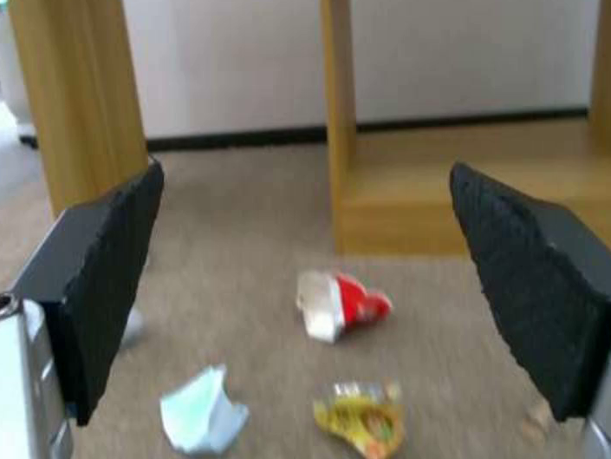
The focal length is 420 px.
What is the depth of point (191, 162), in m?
1.462
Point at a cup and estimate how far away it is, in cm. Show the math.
Location: (341, 304)
Opposite edges: (297, 302), (387, 315)
Size in the image = sqrt((387 - 297)**2 + (315 - 302)**2) = 91 px
Physical size ~ 14.1 cm
Distance from the camera = focal length * physical size / size in the image = 420 * 14.1 / 91 = 65.1 cm
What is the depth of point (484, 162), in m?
0.844
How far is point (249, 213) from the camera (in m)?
1.047
